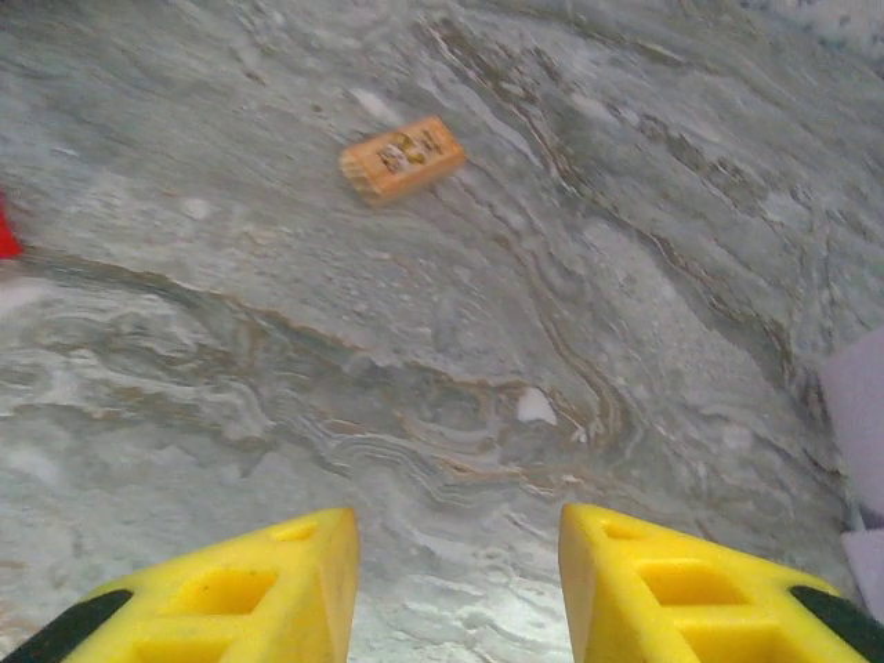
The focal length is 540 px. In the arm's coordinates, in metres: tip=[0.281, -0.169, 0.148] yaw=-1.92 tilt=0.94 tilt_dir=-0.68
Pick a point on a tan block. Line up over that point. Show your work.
Tan block: pixel (401, 156)
Going straight down, the gripper lands at: (313, 557)
Gap right in the image ~ 0.020 m
Gap up in the image ~ 0.184 m
Image right, in the arm's axes = (cos(yaw), sin(yaw)) = (cos(-1.92), sin(-1.92)) = (-0.342, -0.940)
Image up, in the arm's axes = (-sin(yaw), cos(yaw)) = (0.940, -0.342)
Move = gap right * image right + gap up * image up = 0.020 * (-0.342, -0.940) + 0.184 * (0.940, -0.342) = (0.166, -0.082) m
Target = tip + move = (0.281, -0.169) + (0.166, -0.082) = (0.447, -0.251) m
Length of the move = sqrt(0.166**2 + (-0.082)**2) = 0.185 m
Lined up before moving (within 0.02 m)? 0.185 >= 0.02, so no
